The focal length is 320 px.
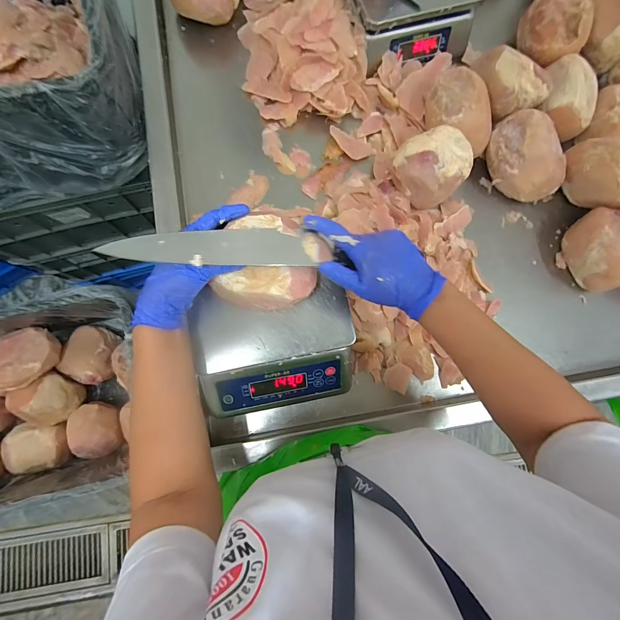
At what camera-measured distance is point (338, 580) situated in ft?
0.645

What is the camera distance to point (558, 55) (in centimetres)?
61.6

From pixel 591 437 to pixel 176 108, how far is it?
0.757 m

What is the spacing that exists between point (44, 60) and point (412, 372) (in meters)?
0.820

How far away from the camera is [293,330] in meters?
0.446

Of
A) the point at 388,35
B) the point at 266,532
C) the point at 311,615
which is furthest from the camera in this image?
the point at 388,35

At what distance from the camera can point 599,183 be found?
0.558 metres

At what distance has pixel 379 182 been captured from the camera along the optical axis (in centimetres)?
58.6

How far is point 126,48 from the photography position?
1.757 feet

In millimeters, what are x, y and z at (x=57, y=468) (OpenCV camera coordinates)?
(-586, 367, 742)

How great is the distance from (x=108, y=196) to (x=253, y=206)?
0.339 m

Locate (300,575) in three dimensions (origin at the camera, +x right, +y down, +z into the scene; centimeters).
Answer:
(-0.6, 17.0, 20.5)

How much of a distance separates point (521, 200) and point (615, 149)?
0.462 feet

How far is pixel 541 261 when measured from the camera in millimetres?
616

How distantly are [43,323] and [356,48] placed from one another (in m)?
0.831

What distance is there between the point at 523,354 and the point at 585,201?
456 mm

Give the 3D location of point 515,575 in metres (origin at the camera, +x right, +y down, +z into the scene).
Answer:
(0.117, 0.151, 0.182)

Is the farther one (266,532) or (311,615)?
(266,532)

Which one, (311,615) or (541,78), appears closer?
(311,615)

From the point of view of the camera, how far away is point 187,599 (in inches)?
9.31

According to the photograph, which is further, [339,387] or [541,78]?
[541,78]

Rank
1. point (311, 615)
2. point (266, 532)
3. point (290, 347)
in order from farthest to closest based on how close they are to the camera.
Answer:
1. point (290, 347)
2. point (266, 532)
3. point (311, 615)

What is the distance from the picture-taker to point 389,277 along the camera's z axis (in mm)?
358
